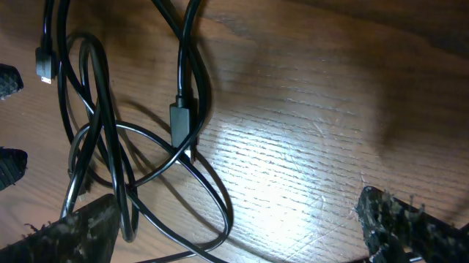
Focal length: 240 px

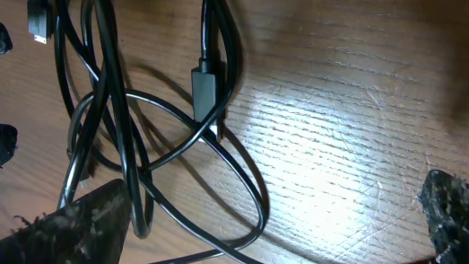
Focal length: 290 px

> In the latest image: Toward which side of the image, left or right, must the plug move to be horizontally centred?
right
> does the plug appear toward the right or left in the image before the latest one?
left
